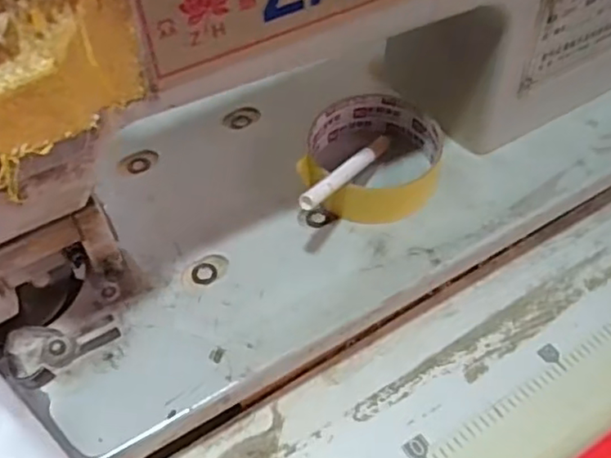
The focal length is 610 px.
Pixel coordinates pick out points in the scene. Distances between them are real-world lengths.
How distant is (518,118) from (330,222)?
13.6 centimetres

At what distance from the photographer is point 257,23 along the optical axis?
0.777 feet

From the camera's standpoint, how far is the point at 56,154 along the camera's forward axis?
0.215m

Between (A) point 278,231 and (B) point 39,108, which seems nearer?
(B) point 39,108

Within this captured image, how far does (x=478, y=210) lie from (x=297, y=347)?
137mm

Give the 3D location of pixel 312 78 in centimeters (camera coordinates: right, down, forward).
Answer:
(0.5, -11.0, 44.5)

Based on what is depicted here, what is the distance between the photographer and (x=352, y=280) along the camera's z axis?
337 millimetres

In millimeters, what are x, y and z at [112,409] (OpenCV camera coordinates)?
(-93, 87, 296)

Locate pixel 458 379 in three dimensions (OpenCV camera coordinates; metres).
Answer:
(0.089, 0.088, 0.357)

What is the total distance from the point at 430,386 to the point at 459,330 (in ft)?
0.137

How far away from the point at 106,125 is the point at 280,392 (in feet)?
0.626

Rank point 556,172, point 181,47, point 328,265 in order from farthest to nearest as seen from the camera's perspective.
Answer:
point 556,172 → point 328,265 → point 181,47

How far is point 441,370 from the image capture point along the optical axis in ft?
1.185

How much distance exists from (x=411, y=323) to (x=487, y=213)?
0.268ft

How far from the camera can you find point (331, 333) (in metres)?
0.320

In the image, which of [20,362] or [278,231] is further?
[278,231]

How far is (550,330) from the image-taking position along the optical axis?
1.232 ft

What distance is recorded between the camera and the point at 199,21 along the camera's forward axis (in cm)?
22.4

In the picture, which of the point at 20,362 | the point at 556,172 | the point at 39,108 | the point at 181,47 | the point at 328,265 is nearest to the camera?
the point at 39,108

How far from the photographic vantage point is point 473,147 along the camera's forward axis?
1.281 ft

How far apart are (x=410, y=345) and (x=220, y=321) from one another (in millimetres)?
121

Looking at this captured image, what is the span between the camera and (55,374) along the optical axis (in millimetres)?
306
